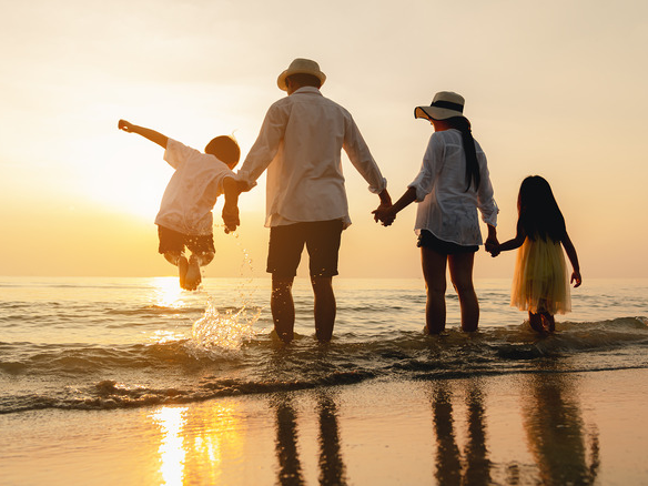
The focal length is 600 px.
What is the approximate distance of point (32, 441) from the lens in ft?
7.77

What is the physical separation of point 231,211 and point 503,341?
2.84 m

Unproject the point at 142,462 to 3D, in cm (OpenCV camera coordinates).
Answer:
(-62, 74, 199)

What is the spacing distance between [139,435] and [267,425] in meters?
0.54

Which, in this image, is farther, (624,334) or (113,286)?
(113,286)

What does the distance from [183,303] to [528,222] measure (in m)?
8.58

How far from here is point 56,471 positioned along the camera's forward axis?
1931mm

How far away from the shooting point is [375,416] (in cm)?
275

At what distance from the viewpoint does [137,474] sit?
1.86 metres

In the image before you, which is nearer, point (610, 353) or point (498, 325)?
point (610, 353)

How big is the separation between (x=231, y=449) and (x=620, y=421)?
1.60 meters

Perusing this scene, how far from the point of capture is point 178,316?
9.58m

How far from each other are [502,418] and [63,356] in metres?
3.52

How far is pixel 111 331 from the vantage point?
761 centimetres

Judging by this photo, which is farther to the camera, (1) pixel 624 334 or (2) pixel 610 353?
(1) pixel 624 334

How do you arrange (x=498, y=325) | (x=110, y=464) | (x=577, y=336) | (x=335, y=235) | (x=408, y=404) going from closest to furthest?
(x=110, y=464), (x=408, y=404), (x=335, y=235), (x=577, y=336), (x=498, y=325)

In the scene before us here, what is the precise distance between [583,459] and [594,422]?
640mm

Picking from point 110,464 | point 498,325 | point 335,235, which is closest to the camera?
point 110,464

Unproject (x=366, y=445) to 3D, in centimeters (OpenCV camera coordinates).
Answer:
(15, 74, 220)

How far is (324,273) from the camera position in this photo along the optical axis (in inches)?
203

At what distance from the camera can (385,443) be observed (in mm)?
2233

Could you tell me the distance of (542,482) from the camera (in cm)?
172

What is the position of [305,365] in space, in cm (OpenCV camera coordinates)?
(-13, 88, 429)
